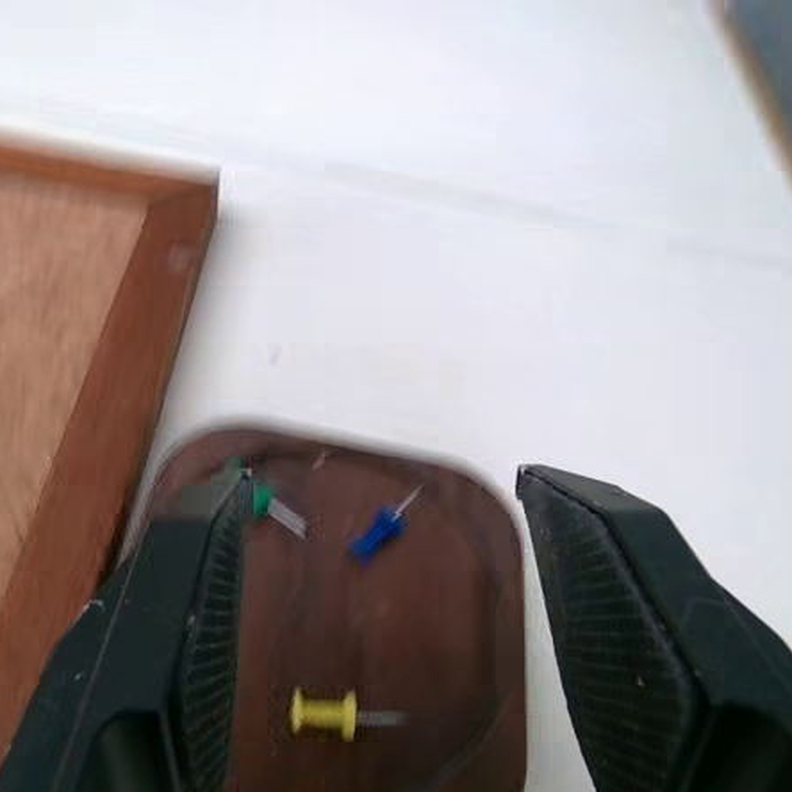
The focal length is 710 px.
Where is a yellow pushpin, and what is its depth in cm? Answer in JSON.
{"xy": [327, 714], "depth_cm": 14.9}
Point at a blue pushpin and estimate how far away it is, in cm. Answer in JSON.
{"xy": [389, 521], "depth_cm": 17.8}
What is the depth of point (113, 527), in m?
0.158
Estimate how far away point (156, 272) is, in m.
0.207
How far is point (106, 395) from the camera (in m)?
0.180
